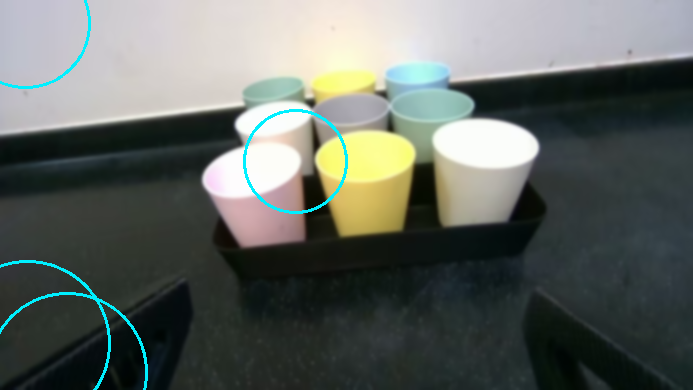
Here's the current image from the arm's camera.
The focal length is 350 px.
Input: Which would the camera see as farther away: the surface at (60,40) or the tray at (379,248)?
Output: the surface at (60,40)
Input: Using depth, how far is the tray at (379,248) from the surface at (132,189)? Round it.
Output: 0.33 m
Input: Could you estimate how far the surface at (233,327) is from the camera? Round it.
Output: 0.26 m
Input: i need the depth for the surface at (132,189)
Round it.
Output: 0.43 m
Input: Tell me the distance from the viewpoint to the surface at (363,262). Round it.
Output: 0.28 m
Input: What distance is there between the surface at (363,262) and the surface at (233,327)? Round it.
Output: 0.11 m
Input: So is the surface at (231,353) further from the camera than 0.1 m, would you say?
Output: yes
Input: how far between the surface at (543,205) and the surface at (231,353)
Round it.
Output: 0.25 m
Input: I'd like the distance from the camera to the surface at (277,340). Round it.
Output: 0.25 m
